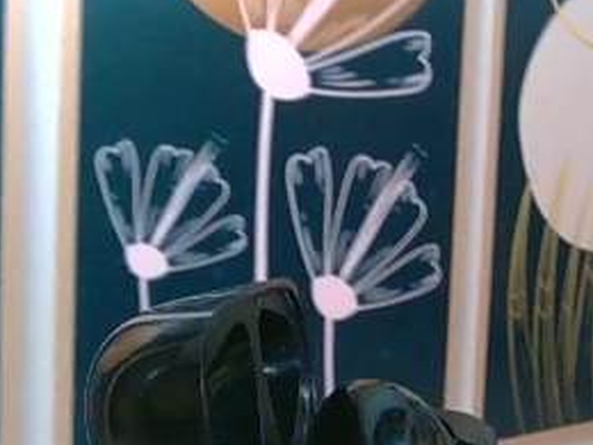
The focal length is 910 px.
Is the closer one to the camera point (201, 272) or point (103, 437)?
point (103, 437)

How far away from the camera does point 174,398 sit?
7.5cm

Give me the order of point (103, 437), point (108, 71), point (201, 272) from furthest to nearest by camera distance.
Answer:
point (201, 272)
point (108, 71)
point (103, 437)

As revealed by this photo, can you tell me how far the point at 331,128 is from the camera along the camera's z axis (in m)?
0.650

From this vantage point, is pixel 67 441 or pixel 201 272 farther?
pixel 201 272

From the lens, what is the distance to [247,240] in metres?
0.621

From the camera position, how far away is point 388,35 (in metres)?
0.672

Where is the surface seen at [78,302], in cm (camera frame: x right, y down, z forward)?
(-13.2, 4.9, 56.2)

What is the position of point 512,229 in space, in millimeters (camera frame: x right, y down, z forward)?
(184, 6, 756)

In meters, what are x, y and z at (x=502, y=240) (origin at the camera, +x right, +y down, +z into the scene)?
(0.175, 0.015, 0.752)

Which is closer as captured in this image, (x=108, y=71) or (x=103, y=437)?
(x=103, y=437)

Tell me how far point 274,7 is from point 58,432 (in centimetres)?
30.9

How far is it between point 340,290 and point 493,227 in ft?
0.524

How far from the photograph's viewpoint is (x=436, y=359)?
0.721 metres

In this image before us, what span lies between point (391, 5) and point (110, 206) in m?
0.260

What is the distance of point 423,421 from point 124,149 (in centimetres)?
50.6

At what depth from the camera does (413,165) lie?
0.693 m

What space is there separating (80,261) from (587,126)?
47.3cm

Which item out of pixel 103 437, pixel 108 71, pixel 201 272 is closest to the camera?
pixel 103 437

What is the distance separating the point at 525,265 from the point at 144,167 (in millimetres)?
358

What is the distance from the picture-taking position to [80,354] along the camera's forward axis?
564mm

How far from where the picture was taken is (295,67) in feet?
2.070

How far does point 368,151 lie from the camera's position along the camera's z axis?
669mm
